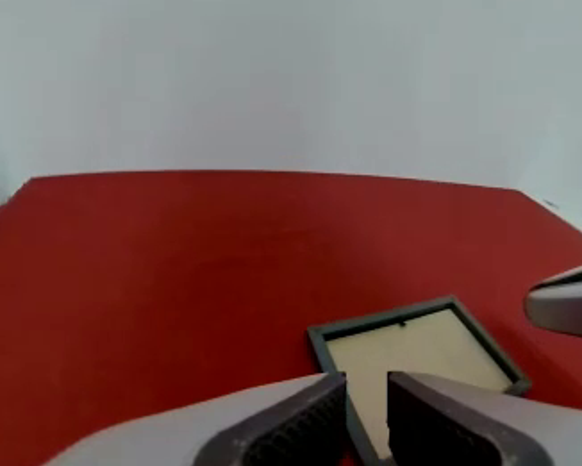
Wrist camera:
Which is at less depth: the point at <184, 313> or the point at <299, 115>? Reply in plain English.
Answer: It's the point at <184, 313>.
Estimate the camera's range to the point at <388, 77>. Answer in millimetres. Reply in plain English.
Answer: The point at <388, 77> sits about 442 millimetres away.
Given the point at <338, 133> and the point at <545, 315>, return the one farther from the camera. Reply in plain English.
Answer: I'd go with the point at <338, 133>.
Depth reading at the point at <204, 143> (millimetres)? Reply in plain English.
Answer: It's roughly 452 millimetres from the lens.
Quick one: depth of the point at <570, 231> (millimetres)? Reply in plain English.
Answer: Maybe 450 millimetres.
